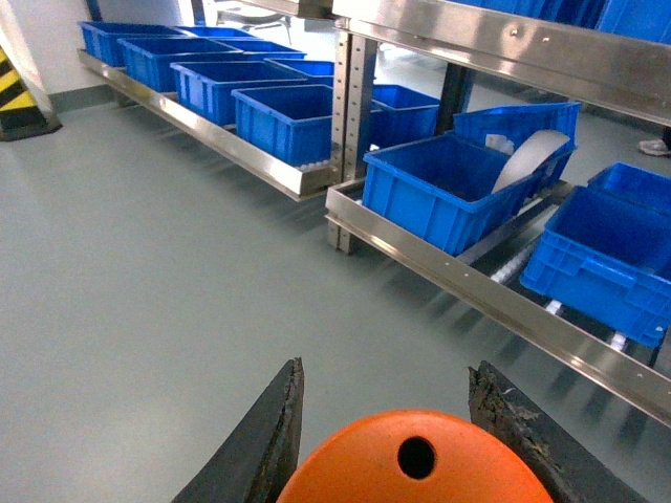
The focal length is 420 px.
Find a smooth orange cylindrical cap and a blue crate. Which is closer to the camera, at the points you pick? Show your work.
Smooth orange cylindrical cap: pixel (399, 456), depth: about 6.6 cm
Blue crate: pixel (415, 183), depth: about 106.8 cm
Compare the depths: 6.6 < 106.8
Answer: smooth orange cylindrical cap
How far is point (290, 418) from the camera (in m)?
0.08
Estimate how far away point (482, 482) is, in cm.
6.3
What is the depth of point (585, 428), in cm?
114.2
